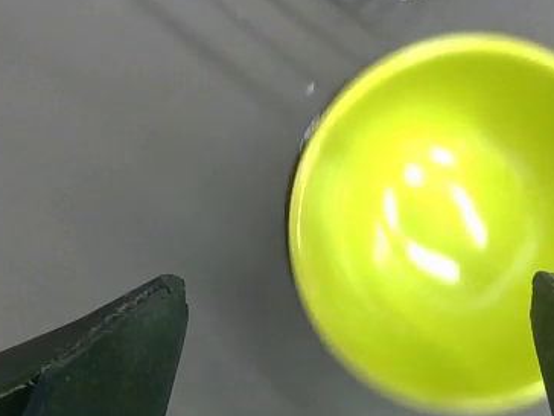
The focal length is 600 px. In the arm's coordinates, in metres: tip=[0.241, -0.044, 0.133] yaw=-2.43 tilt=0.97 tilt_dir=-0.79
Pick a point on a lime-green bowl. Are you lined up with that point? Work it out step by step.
Lime-green bowl: pixel (474, 165)
Where the gripper would land, going straight down: (380, 283)
Error right in the image ≈ 0.038 m
Error up in the image ≈ 0.045 m
Image right, in the arm's axes = (cos(yaw), sin(yaw)) = (cos(-2.43), sin(-2.43)) = (-0.757, -0.653)
Image up, in the arm's axes = (-sin(yaw), cos(yaw)) = (0.653, -0.757)
Move = error right * image right + error up * image up = 0.038 * (-0.757, -0.653) + 0.045 * (0.653, -0.757) = (0.001, -0.059) m
New position = tip + move = (0.241, -0.044) + (0.001, -0.059) = (0.242, -0.103) m
Distance to move = sqrt(0.001^2 + (-0.059)^2) = 0.059 m
Lined up (within 0.02 m)? 0.059 >= 0.02, so no
